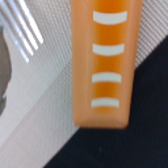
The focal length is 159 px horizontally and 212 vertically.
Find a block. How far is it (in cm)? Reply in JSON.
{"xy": [105, 62], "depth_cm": 11.7}
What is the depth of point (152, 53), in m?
0.14
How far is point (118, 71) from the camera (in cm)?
11.8
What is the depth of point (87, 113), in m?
0.13
